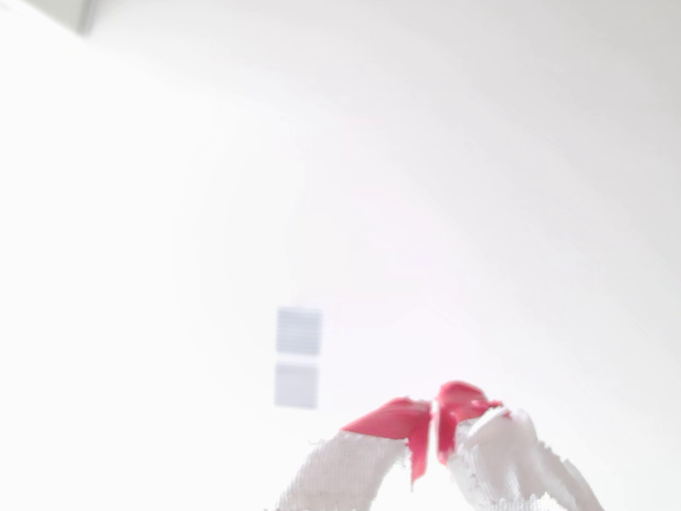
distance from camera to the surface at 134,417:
28.7 inches
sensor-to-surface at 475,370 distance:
27.3 inches
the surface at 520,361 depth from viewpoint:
27.2 inches
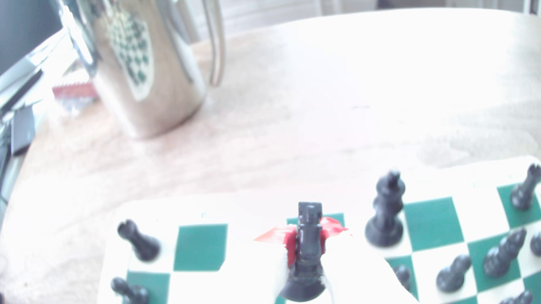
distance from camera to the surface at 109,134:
12.7 inches
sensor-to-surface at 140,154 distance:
11.4 inches
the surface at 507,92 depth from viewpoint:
10.6 inches
